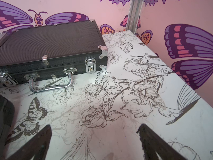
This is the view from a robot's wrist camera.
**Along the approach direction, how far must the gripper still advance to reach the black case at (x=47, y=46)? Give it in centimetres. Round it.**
19 centimetres

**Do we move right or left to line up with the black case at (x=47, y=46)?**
Left

